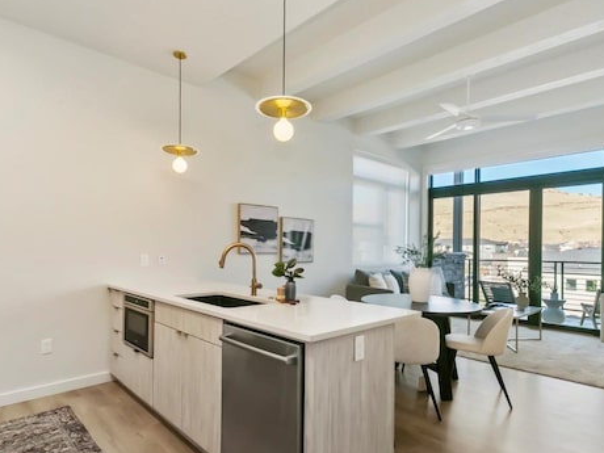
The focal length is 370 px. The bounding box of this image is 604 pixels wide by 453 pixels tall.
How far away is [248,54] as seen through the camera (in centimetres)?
350

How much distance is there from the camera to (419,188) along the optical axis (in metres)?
7.74

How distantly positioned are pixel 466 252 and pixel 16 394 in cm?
705

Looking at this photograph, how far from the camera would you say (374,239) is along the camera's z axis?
6.63 metres

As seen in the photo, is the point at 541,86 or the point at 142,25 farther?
the point at 541,86

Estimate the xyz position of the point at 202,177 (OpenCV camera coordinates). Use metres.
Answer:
(-1.11, -0.52, 4.13)

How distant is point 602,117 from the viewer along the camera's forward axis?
5744 millimetres

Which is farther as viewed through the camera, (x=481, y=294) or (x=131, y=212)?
(x=481, y=294)

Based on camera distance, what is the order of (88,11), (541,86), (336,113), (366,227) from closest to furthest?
1. (88,11)
2. (541,86)
3. (336,113)
4. (366,227)

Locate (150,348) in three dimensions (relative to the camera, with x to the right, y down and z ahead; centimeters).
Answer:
(-111, 90, 259)

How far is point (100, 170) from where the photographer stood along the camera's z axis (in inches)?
134

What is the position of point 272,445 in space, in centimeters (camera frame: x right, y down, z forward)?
(-13, 99, 158)

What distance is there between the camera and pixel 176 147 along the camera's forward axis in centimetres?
320

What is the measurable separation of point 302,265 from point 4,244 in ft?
11.3

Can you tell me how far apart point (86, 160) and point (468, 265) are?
653 cm

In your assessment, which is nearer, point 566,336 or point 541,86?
point 541,86

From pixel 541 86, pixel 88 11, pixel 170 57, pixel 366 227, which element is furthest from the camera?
pixel 366 227

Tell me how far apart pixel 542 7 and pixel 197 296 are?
12.5 feet

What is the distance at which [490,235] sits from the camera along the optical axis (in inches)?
273

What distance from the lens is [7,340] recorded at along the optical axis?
285 centimetres

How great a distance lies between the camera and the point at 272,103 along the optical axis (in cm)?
233

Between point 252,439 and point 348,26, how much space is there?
3.54m

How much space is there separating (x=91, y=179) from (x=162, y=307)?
161 cm
